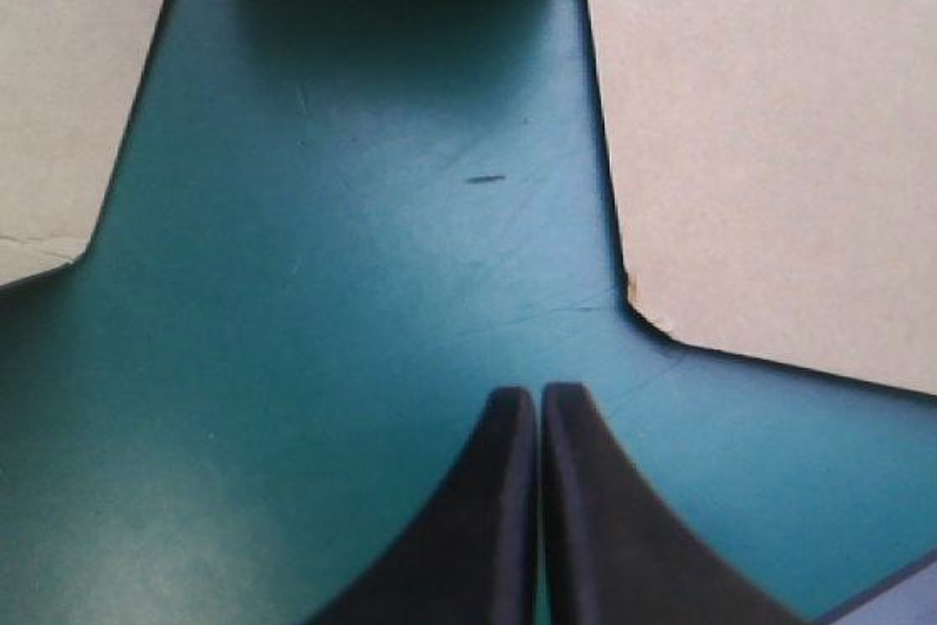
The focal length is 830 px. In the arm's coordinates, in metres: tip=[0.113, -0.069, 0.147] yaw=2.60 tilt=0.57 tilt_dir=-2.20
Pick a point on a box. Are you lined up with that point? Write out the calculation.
Box: at (838, 120)
Where the gripper would land: (520, 428)
Error right in the image ≈ 0.085 m
Error up in the image ≈ 0.076 m
Image right, in the arm's axes = (cos(yaw), sin(yaw)) = (cos(2.60), sin(2.60)) = (-0.857, 0.516)
Image up, in the arm's axes = (-sin(yaw), cos(yaw)) = (-0.516, -0.857)
Move = error right × image right + error up × image up = 0.085 × (-0.857, 0.516) + 0.076 × (-0.516, -0.857) = (-0.112, -0.021) m
New position = tip + move = (0.113, -0.069) + (-0.112, -0.021) = (0.001, -0.090) m
Length of the move = √((-0.112)² + (-0.021)²) = 0.114 m
Lined up (within 0.02 m)? 0.114 ≥ 0.02, so no
